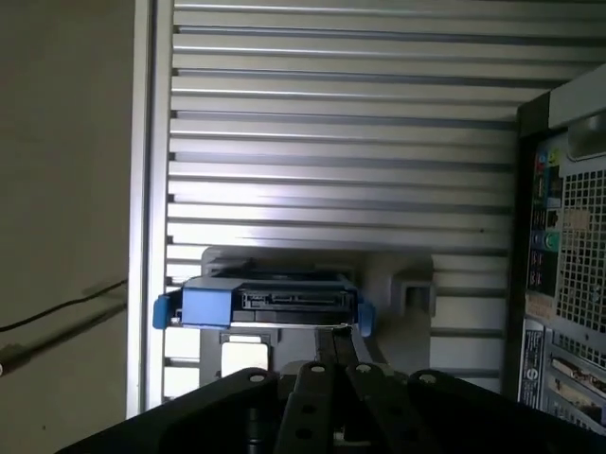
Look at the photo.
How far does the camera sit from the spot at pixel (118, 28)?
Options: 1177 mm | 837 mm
1177 mm
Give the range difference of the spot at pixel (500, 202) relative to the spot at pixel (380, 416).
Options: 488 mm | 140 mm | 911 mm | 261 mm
261 mm
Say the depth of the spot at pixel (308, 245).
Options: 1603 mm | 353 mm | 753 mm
353 mm
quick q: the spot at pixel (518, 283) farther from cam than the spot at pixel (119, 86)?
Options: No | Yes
No
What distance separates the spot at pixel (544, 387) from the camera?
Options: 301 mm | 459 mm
301 mm
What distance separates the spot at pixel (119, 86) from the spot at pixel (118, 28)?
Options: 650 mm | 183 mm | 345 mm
183 mm
